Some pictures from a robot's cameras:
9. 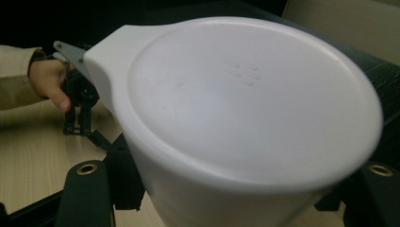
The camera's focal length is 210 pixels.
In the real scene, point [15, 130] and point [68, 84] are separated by 0.15 m, point to point.
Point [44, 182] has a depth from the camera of 0.29 m.
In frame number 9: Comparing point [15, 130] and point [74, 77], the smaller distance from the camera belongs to point [74, 77].
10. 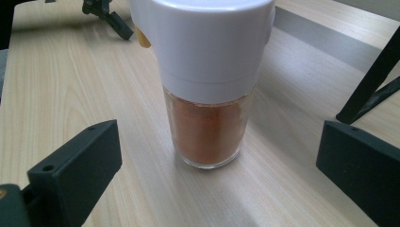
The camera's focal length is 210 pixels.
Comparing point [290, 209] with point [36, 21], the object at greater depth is point [36, 21].
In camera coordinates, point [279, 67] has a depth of 0.31 m.
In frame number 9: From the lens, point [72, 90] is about 0.30 m away.
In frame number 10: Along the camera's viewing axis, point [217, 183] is 0.18 m out.
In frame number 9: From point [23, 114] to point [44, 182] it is 0.17 m.
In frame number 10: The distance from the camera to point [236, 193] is 0.18 m.
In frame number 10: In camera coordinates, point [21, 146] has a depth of 0.21 m.
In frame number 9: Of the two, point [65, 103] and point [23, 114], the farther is point [23, 114].
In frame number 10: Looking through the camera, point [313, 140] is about 0.22 m away.
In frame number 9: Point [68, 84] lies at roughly 0.30 m from the camera.
